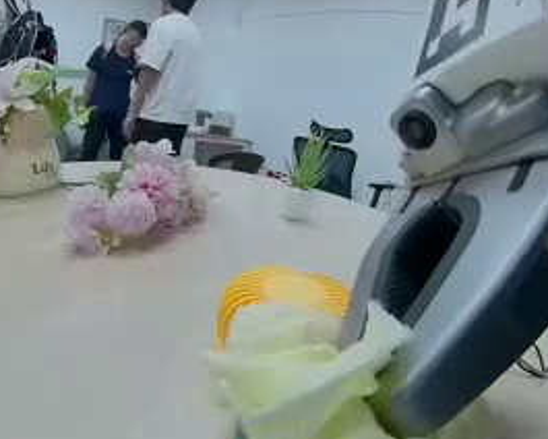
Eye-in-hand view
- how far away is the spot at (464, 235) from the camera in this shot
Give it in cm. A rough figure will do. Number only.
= 10
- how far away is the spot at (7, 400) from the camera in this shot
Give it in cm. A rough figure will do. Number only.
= 10
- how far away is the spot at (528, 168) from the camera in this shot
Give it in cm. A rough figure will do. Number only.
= 9
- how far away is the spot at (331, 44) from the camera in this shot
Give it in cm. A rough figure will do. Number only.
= 312
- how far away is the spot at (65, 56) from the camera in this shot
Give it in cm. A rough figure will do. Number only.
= 381
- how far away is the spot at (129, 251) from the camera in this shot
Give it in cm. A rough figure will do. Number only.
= 27
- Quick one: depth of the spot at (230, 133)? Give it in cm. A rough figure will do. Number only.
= 385
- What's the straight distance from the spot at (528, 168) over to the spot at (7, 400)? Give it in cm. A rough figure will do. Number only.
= 22
